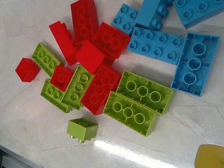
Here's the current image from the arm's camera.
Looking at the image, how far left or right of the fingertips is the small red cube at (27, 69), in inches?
4.2 inches to the left.
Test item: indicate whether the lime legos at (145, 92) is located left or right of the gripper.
Right.
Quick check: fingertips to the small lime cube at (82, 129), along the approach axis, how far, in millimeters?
Roughly 156 millimeters.
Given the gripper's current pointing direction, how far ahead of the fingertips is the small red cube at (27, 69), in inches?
Roughly 10.5 inches.
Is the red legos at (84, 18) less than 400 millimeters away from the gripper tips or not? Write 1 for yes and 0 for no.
1
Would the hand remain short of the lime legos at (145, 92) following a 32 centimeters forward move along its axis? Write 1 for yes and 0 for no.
0
